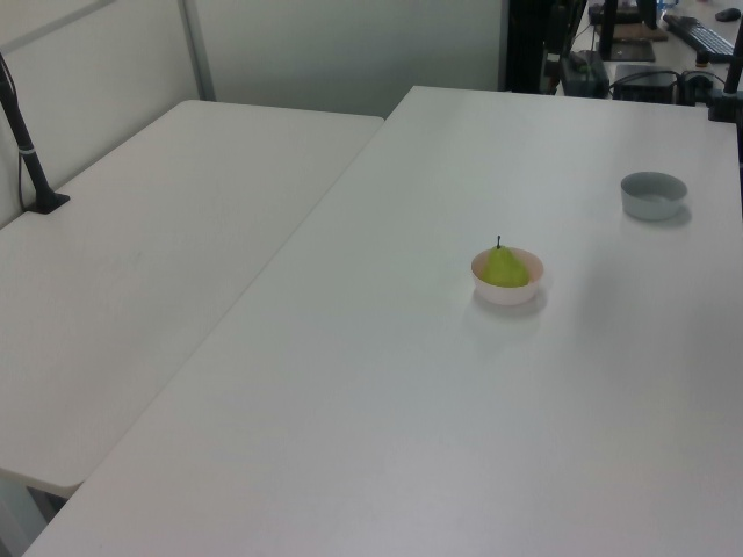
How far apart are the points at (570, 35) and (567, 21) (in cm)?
3.9
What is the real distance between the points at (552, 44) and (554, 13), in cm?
4.2
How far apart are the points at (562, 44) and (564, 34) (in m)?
0.014
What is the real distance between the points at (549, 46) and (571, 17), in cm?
5.9
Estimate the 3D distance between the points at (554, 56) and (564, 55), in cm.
10.4
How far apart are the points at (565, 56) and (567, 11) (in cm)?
14.6
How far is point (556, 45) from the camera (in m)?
0.993
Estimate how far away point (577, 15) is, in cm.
100.6
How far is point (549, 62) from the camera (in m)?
1.024
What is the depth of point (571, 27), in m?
1.007
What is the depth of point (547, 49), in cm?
99.8
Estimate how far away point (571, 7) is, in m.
0.989
